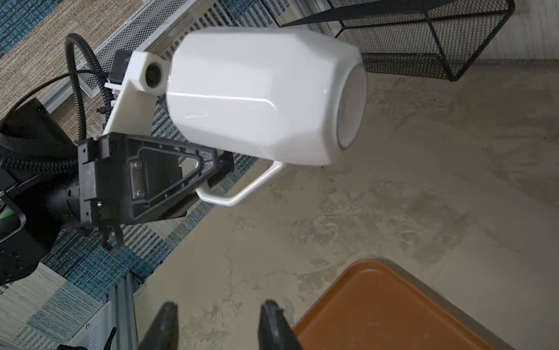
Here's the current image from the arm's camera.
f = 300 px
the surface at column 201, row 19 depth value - 630 millimetres.
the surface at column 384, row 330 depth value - 366 millimetres.
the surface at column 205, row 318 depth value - 503 millimetres.
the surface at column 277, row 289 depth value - 470 millimetres.
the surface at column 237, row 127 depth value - 177 millimetres.
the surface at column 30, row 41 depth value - 476 millimetres.
